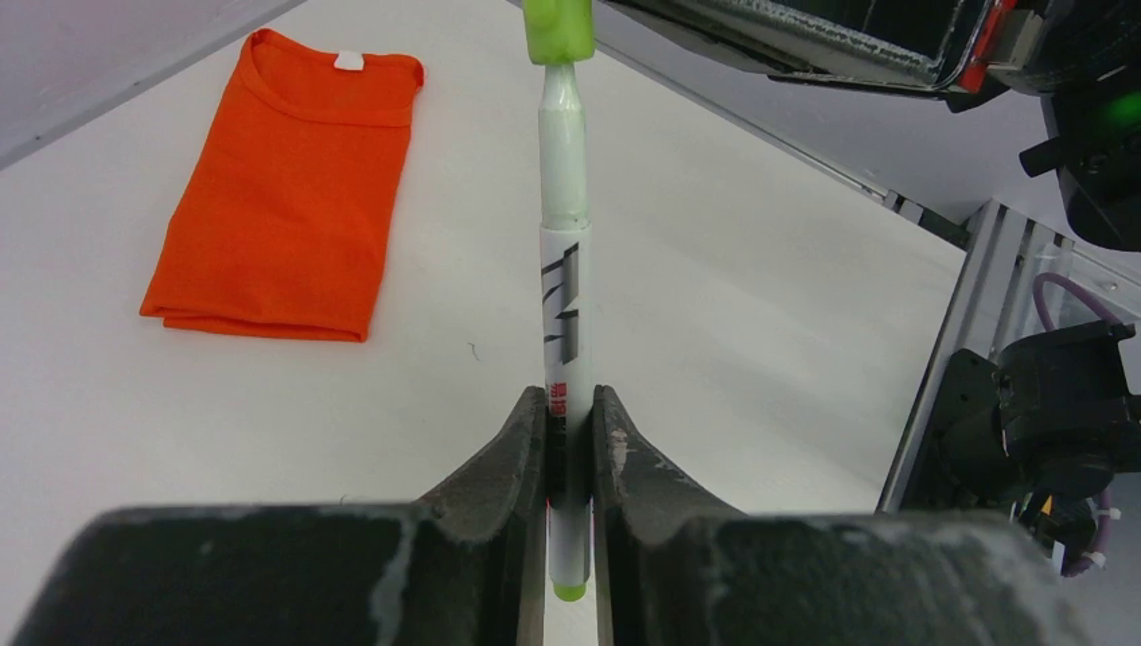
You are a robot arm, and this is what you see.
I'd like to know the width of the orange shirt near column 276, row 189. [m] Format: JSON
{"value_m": 0.154}

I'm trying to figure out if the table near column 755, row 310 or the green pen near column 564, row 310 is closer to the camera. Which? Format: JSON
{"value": "green pen"}

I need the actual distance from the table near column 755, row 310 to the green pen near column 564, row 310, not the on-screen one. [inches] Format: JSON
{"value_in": 16.0}

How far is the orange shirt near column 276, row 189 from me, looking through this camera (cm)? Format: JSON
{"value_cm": 45.8}

